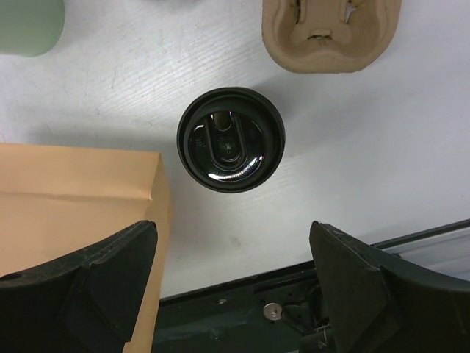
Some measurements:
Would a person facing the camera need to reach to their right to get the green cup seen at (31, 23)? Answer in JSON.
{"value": "yes"}
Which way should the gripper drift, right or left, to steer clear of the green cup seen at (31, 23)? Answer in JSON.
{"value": "right"}
